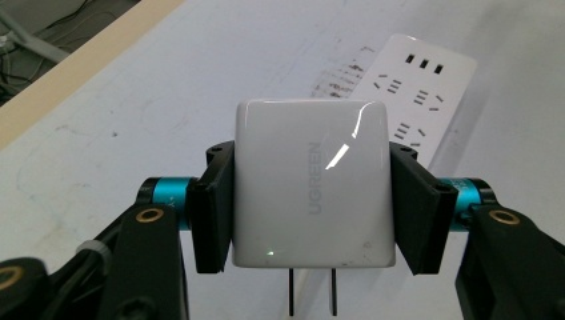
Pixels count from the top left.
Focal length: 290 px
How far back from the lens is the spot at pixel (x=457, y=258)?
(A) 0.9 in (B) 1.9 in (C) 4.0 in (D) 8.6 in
D
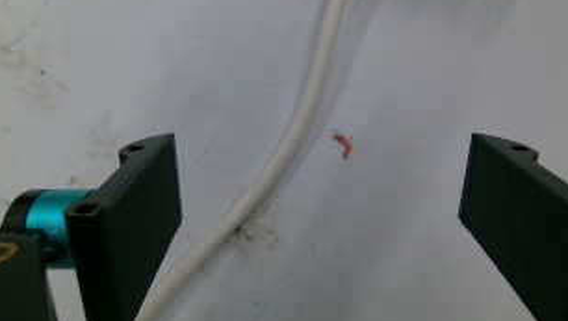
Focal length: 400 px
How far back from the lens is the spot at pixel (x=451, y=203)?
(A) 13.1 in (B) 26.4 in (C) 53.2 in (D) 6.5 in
D
